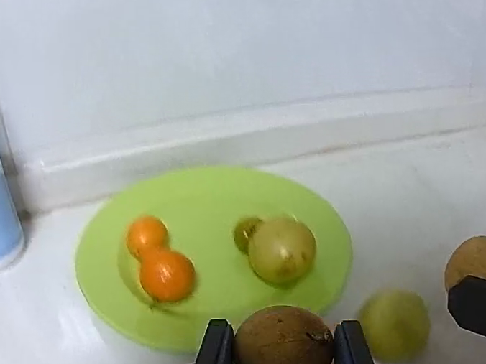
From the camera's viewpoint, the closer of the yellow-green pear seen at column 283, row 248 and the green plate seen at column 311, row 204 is the yellow-green pear.
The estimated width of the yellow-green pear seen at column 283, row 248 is 0.050 m.
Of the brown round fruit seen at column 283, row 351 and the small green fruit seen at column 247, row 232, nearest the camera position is the brown round fruit.
